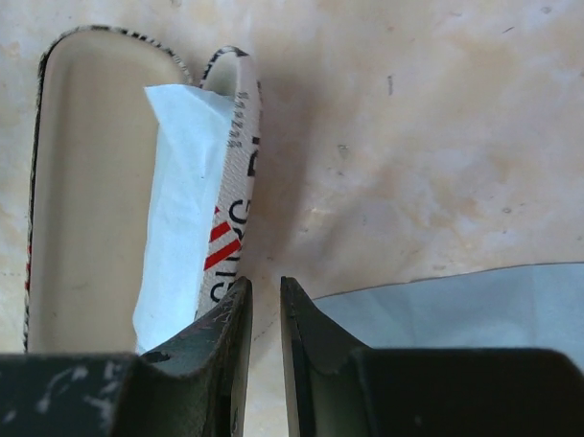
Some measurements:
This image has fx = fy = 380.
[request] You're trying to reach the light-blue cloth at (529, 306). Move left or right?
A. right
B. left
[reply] A
